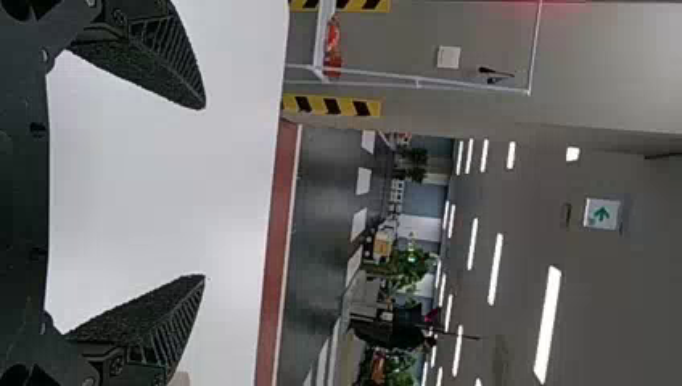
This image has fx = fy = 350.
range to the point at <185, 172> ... 42 cm
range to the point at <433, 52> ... 204 cm
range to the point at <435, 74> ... 204 cm
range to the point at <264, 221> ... 62 cm
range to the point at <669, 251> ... 220 cm
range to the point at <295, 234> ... 339 cm
